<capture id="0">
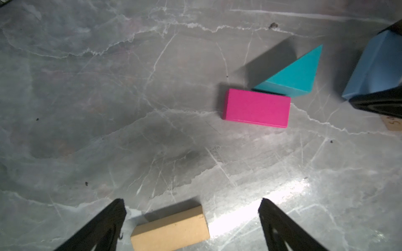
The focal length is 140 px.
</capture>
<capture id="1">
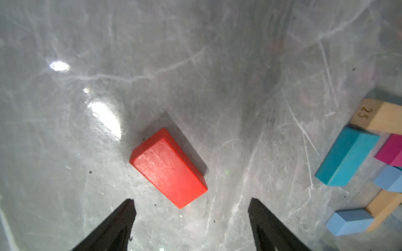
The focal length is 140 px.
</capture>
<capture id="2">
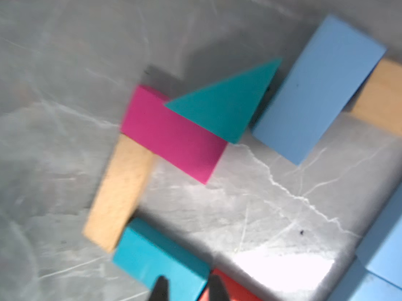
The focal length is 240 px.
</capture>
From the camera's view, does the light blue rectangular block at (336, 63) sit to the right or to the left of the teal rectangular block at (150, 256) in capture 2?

right

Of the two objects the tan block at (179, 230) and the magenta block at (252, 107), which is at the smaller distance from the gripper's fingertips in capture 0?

tan block

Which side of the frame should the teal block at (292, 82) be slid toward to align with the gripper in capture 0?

left

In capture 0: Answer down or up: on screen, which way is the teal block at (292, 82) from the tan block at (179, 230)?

up

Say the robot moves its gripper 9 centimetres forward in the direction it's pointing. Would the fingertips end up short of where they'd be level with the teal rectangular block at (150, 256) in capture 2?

nope

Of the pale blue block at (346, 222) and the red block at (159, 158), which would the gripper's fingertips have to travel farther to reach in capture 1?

pale blue block

